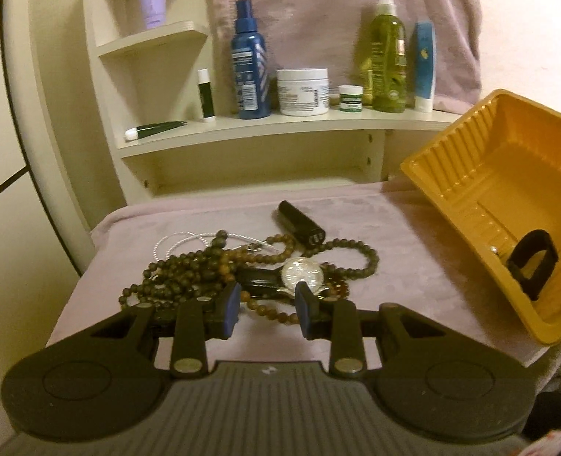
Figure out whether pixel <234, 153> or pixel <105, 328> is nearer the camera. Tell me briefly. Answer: Closer: pixel <105, 328>
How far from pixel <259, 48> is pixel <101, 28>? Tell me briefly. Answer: Roughly 194mm in a straight line.
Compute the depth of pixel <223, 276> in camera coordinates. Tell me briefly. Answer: Around 181mm.
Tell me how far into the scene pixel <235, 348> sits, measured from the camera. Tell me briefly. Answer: It's 168mm away.
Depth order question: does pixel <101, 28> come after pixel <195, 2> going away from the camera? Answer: nope
